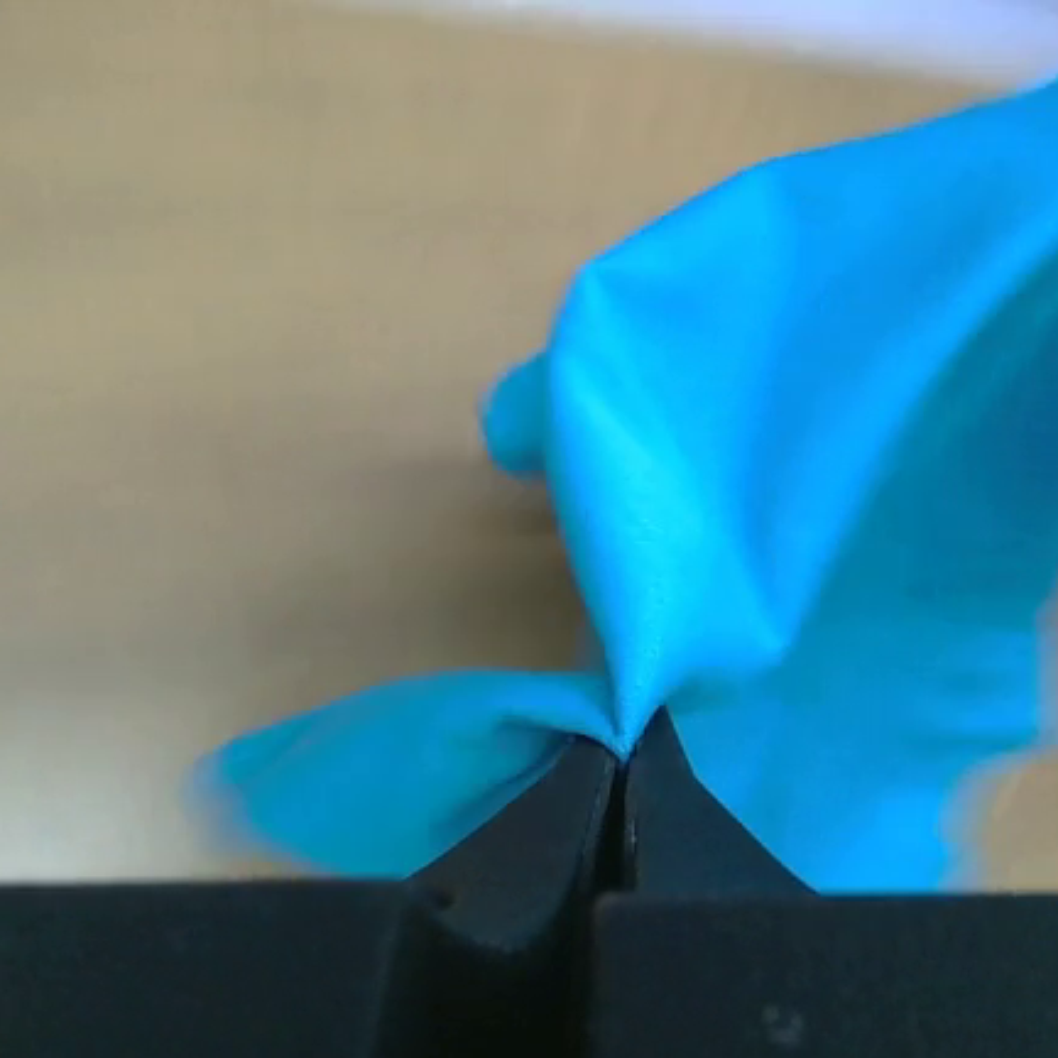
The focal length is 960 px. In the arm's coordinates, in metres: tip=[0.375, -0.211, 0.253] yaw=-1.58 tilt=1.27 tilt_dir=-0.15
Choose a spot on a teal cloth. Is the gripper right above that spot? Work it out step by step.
Teal cloth: at (819, 417)
Where the gripper would land: (629, 720)
Error right in the picture: about 0.031 m
Error up in the picture: about 0.054 m
Picture right, in the arm's axes = (cos(yaw), sin(yaw)) = (cos(-1.58), sin(-1.58)) = (-0.009, -1.000)
Picture up, in the arm's axes = (-sin(yaw), cos(yaw)) = (1.000, -0.009)
Move = error right * picture right + error up * picture up = 0.031 * (-0.009, -1.000) + 0.054 * (1.000, -0.009) = (0.054, -0.031) m
New position = tip + move = (0.375, -0.211) + (0.054, -0.031) = (0.429, -0.242) m
Distance to move = sqrt(0.054^2 + (-0.031)^2) = 0.062 m
Lined up (within 0.02 m)? 0.062 >= 0.02, so no
